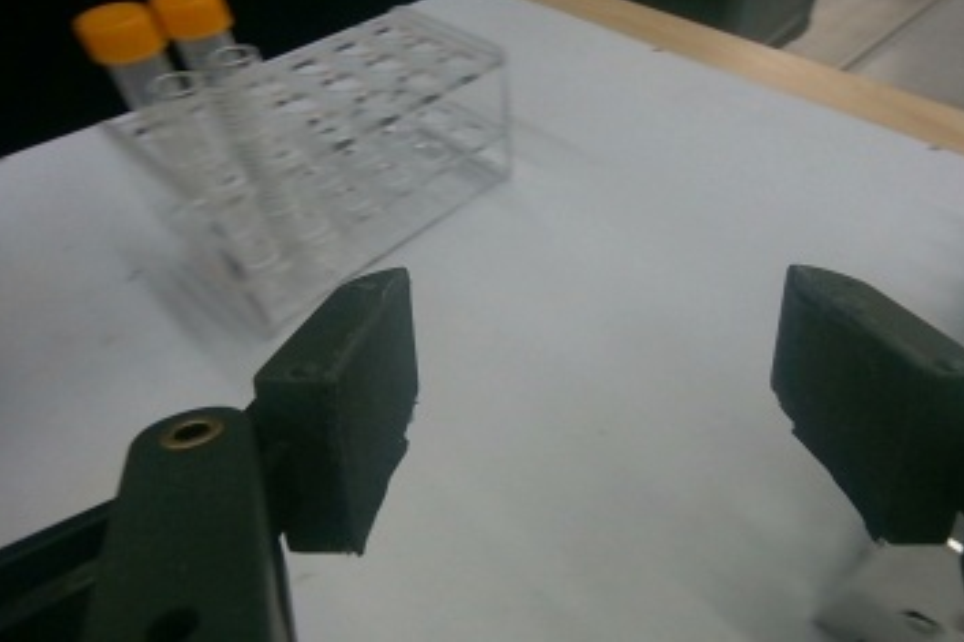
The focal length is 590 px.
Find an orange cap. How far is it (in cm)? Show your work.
Position in the image: (118, 31)
Edges: (89, 48), (150, 18)
Span in pixels = sqrt((150 - 89)^2 + (48 - 18)^2) = 68 px
Real span ≈ 2.1 cm
Depth = focal length * real span / span in pixels = 590 * 2.1 / 68 = 18.2 cm
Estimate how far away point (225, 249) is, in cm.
22.0
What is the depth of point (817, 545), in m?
0.20
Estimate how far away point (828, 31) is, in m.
2.05
